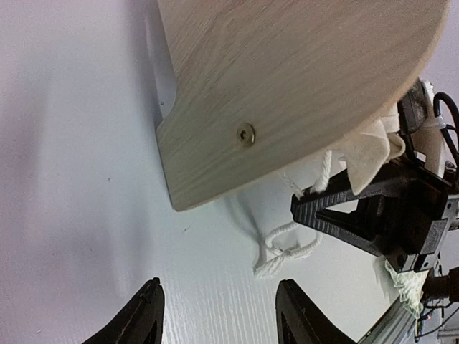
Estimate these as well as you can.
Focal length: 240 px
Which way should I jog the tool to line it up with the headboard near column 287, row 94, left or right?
I'd say right.
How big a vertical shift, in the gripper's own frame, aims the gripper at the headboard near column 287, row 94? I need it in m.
You need 0.074 m up.
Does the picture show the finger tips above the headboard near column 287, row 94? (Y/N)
N.
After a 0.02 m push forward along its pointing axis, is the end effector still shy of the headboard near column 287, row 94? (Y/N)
Y
